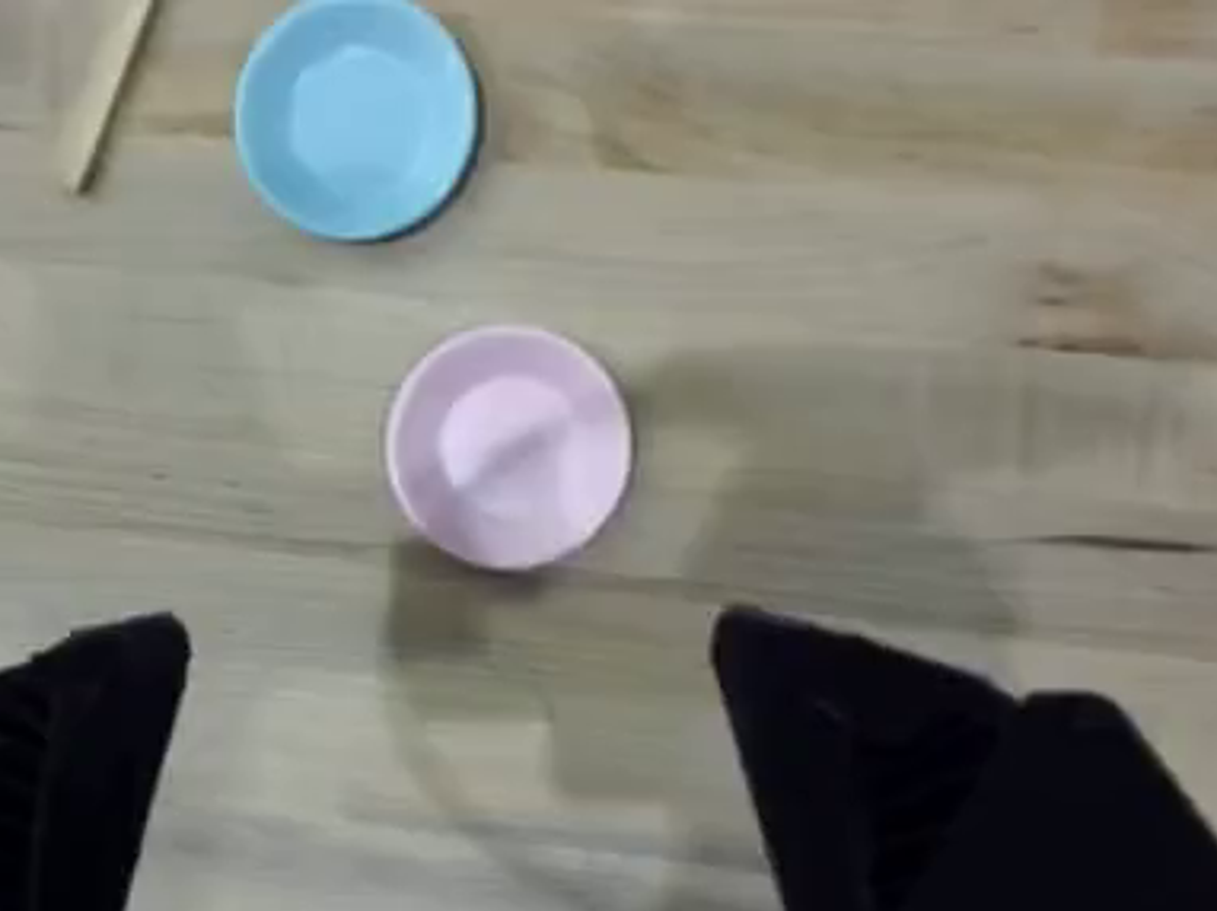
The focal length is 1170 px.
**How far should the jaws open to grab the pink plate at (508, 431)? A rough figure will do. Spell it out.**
three inches

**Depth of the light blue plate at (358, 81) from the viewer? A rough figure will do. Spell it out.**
fifteen inches

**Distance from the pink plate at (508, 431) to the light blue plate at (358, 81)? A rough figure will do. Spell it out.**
five inches

